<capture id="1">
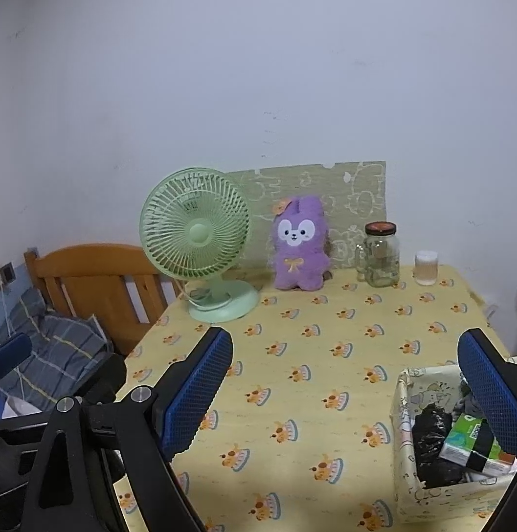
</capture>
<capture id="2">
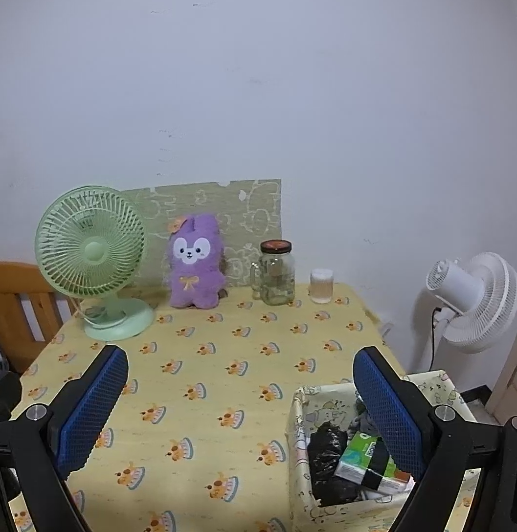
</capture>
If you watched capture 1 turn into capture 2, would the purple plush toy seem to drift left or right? left
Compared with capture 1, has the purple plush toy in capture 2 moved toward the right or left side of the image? left
